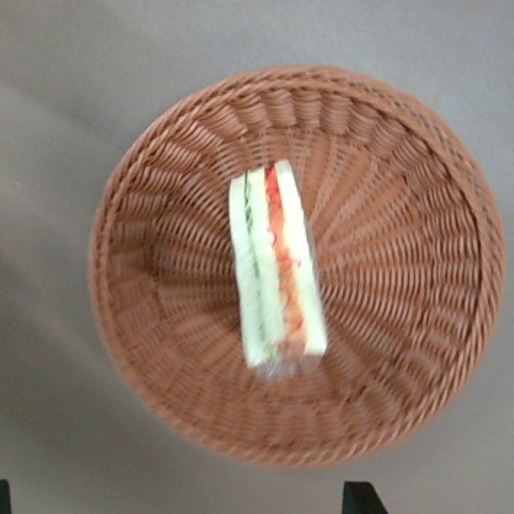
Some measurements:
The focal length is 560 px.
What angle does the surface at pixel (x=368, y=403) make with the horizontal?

~58°

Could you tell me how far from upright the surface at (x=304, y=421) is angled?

~37°

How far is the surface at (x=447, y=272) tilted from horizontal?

~60°

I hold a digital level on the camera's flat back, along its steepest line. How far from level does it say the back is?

~12°

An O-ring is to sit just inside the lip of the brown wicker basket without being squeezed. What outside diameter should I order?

~0.27 meters

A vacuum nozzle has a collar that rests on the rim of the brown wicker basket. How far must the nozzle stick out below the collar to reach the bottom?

~0.04 meters

